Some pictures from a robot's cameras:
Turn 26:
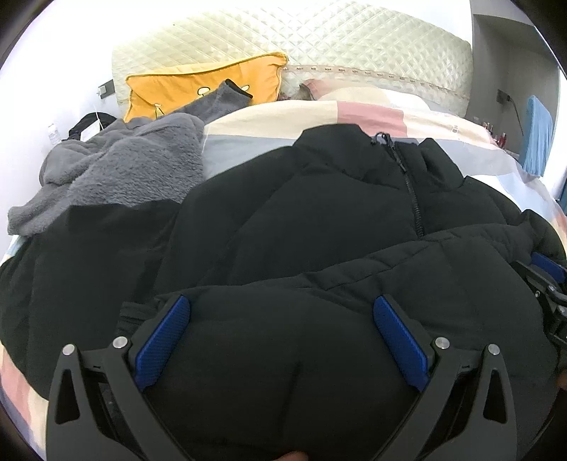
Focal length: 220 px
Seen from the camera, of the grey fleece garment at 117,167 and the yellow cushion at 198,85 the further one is the yellow cushion.
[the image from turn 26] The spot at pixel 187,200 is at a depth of 186 millimeters.
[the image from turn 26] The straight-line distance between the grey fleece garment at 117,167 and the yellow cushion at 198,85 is 585 millimeters.
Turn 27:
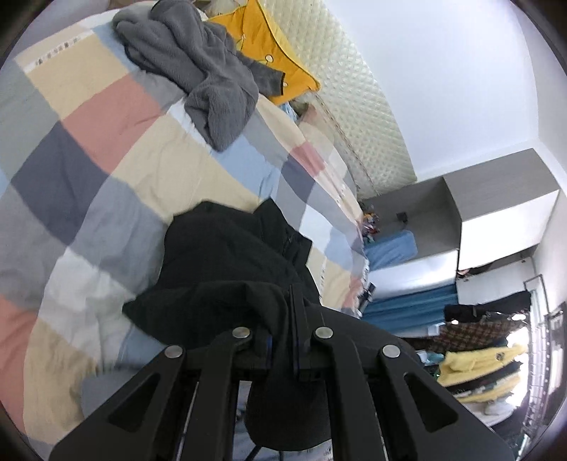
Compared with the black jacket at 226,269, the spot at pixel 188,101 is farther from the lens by 135 millimeters.
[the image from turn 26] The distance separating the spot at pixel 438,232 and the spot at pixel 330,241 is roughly 86 millimeters.
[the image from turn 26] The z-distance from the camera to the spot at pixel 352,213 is 153 millimeters.
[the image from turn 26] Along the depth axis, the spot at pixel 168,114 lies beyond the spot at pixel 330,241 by 363 millimeters.
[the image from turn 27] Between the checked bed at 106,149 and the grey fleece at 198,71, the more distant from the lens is the grey fleece.
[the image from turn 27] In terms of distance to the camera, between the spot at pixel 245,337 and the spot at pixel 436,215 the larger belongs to the spot at pixel 436,215.
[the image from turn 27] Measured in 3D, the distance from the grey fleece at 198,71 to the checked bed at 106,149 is 359 millimeters.
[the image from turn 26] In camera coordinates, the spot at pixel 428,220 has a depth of 154 millimeters.
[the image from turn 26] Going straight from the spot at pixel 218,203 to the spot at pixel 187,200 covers 38 millimeters.
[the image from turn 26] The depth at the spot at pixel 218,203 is 172 millimeters.
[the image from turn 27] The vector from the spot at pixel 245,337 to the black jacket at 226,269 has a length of 252 millimeters.
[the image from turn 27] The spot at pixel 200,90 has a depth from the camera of 443 millimeters.
